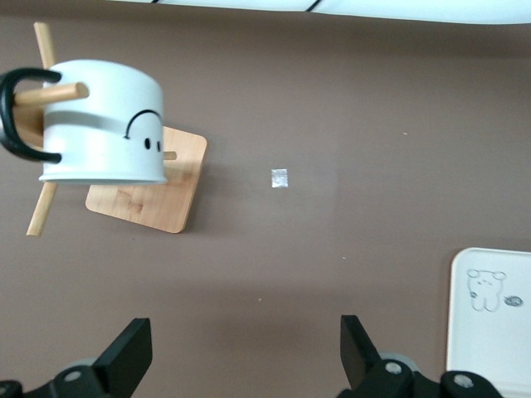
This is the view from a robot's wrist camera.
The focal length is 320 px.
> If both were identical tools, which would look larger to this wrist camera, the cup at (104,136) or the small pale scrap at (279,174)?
The cup.
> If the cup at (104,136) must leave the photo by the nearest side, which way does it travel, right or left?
Left.
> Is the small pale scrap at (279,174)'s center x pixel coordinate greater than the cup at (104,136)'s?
Yes.
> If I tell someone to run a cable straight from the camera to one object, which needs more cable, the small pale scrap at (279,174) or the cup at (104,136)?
The small pale scrap.
